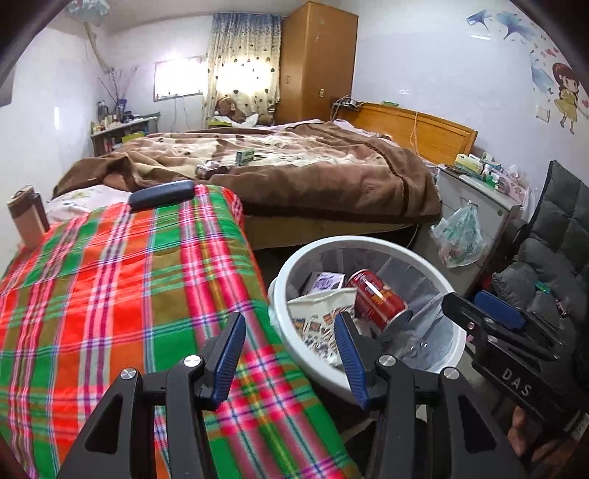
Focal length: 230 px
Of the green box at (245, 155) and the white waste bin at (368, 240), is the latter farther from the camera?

nope

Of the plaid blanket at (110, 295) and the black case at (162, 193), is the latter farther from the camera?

yep

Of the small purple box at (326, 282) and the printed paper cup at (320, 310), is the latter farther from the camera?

nope

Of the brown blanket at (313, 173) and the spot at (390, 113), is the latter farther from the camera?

yep

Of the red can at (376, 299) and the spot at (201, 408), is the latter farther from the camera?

nope

